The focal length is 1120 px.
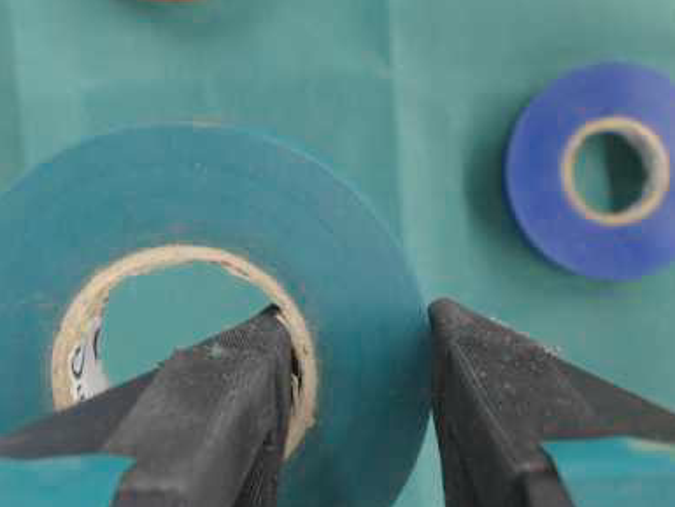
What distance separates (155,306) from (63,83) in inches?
3.42

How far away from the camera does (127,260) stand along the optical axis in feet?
0.440

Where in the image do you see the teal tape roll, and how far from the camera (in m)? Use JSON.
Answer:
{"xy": [177, 330], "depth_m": 0.402}

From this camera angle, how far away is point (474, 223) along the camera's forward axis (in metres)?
0.408

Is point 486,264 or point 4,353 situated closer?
point 4,353

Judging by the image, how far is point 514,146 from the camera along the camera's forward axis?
1.280 feet

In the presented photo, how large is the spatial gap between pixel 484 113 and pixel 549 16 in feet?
0.140

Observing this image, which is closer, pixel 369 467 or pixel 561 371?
pixel 561 371

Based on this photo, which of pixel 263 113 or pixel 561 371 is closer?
pixel 561 371

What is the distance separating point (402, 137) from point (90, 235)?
0.928 ft

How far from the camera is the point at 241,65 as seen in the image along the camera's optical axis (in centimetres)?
40.7

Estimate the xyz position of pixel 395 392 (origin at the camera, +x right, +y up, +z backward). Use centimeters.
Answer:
(0.7, -1.7, -13.8)

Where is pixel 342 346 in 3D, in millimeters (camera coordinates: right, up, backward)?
(1, -11, -136)

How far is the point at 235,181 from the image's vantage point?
131 millimetres

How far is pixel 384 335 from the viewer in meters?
0.136

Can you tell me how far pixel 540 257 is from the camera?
408 millimetres

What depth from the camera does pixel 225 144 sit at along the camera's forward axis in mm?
130

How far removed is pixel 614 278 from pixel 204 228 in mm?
280
